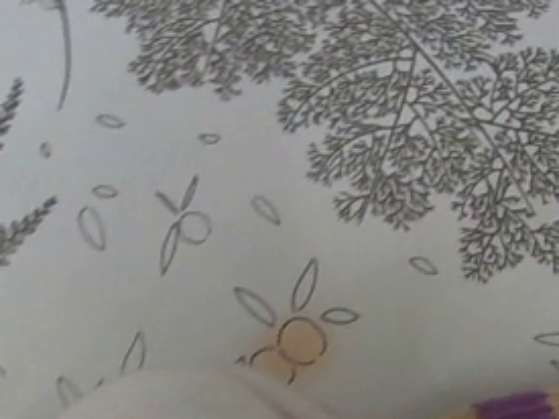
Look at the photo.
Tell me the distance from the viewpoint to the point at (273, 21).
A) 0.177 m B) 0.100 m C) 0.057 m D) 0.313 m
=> A)
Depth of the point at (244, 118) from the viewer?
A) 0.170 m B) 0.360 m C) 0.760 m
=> A)
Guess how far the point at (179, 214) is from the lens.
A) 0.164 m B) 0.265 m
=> A)
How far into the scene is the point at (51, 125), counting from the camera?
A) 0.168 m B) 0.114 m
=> A)
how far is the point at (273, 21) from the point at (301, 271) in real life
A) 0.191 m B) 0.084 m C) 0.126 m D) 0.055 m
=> D)
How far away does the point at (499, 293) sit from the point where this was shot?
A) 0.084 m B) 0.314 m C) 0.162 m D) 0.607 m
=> C)
